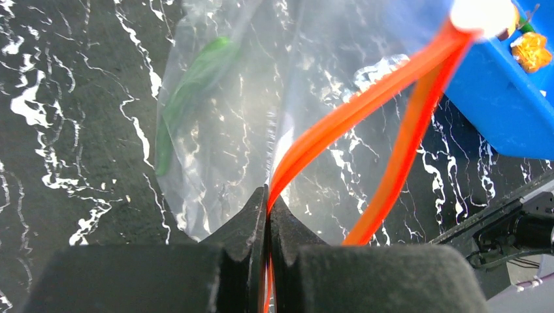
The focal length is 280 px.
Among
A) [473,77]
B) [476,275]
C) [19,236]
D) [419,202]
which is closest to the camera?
[19,236]

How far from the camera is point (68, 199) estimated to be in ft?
0.961

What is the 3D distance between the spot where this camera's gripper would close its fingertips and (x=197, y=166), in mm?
203

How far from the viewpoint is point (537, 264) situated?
1.664 feet

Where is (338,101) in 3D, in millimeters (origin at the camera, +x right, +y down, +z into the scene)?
(92, -80, 391)

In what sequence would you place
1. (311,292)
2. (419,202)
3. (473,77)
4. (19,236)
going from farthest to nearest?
(419,202)
(473,77)
(19,236)
(311,292)

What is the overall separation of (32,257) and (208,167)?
19.7 centimetres

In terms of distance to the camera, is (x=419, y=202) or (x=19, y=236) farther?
(x=419, y=202)

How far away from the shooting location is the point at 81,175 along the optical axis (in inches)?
11.67

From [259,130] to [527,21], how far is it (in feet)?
1.718

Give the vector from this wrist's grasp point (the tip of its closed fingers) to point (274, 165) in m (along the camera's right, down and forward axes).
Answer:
(0.005, -0.011, 0.210)

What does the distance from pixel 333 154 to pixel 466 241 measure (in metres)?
0.285

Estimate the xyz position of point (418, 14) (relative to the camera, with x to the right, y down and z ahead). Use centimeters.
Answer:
(21.8, -21.7, 41.6)

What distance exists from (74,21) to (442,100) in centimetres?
50.9

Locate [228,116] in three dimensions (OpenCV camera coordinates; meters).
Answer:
(-0.052, -0.052, 0.345)

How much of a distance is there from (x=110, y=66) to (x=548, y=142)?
21.94 inches

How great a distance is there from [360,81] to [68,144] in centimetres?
36.9

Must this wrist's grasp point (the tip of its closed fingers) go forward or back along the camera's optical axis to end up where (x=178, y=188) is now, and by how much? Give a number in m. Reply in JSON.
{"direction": "forward", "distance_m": 0.177}

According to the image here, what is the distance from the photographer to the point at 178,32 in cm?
32.9

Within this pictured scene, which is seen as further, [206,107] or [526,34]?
[526,34]

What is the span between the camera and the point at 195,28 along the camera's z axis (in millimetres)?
335

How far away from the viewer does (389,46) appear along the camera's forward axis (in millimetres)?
415

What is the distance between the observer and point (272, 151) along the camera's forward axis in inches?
14.22

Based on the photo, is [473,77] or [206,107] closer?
[206,107]

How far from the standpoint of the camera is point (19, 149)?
0.281 meters

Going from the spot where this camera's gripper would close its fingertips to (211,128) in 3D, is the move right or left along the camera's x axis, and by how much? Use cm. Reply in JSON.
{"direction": "left", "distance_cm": 7.0}

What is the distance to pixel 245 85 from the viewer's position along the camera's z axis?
0.352m
